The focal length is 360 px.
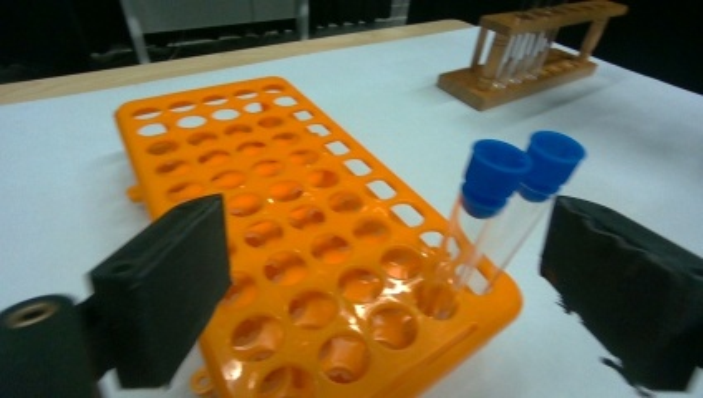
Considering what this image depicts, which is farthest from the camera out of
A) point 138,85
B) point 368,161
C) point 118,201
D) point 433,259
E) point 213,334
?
point 138,85

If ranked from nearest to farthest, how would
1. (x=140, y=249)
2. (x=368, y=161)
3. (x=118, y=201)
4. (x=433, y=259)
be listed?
(x=140, y=249), (x=433, y=259), (x=368, y=161), (x=118, y=201)

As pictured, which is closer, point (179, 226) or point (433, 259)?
point (179, 226)

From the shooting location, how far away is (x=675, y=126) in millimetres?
393

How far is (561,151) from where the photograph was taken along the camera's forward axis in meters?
0.106

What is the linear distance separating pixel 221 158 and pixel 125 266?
0.156 metres

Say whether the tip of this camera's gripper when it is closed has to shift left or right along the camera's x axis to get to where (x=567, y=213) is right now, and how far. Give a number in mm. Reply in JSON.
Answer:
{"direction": "right", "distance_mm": 39}

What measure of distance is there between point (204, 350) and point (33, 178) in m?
0.219

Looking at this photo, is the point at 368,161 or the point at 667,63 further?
the point at 667,63

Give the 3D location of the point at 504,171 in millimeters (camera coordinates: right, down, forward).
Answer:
(40, -7, 93)

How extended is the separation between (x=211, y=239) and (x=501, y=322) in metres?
0.117

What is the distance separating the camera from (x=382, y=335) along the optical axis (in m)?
0.136

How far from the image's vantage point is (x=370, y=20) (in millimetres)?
2600

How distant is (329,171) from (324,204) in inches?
1.13

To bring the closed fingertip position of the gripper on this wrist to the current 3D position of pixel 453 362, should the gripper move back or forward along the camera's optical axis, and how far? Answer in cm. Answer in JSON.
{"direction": "forward", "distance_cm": 1.8}

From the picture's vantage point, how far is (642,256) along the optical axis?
63 millimetres

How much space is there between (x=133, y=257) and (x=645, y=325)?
0.091 metres

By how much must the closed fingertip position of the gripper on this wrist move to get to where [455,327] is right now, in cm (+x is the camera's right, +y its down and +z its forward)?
(3.0, 4.3, 2.5)

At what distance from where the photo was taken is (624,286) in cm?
6.7

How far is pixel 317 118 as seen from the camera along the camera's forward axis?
0.245 meters

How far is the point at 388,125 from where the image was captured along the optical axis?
0.342 metres

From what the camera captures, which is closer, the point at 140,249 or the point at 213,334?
the point at 140,249

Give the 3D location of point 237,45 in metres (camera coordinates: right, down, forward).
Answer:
(-0.636, -0.870, 2.027)

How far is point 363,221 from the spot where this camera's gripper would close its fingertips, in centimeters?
6.3

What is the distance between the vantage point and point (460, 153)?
0.317m

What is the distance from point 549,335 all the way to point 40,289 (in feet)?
0.889

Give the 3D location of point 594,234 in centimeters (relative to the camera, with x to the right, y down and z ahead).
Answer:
(5.0, 0.7, 7.4)
